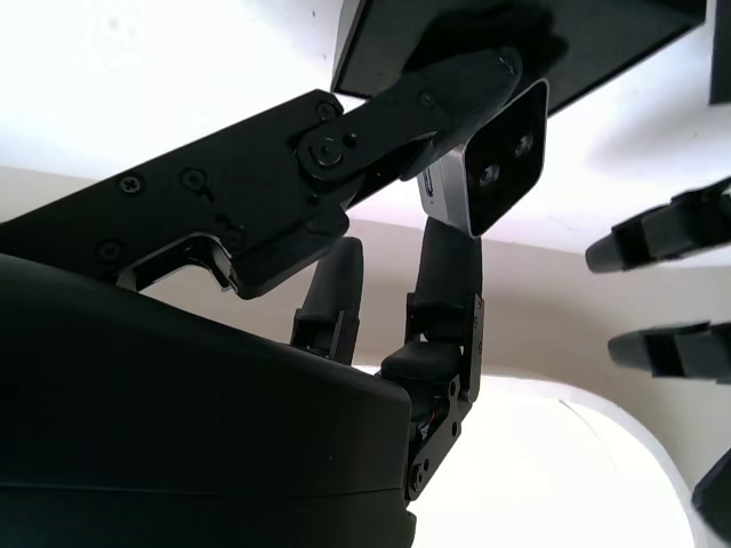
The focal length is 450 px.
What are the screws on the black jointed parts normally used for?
Holding parts together

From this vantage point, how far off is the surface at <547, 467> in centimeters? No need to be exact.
105 cm

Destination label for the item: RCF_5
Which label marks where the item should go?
RCF_5

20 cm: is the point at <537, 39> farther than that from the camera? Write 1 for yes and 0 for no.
0

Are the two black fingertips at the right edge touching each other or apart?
Apart

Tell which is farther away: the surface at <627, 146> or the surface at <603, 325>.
the surface at <603, 325>

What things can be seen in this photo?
Black jointed robot parts with finger-like tips, a small silver device with a black face, a dark panel, and a pale background.

